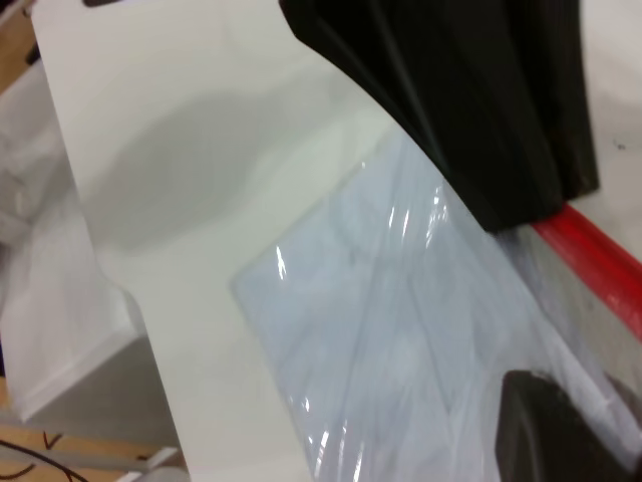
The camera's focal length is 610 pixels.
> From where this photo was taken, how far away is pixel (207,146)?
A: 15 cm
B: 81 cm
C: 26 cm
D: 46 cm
D
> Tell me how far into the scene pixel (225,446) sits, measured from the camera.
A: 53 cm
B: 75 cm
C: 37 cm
C
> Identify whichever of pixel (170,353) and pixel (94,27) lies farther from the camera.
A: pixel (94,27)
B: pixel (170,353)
A
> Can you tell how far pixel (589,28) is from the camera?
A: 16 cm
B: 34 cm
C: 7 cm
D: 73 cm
B
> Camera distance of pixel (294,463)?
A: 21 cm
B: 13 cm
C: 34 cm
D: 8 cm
C
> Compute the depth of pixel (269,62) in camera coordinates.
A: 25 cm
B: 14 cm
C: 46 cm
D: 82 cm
C
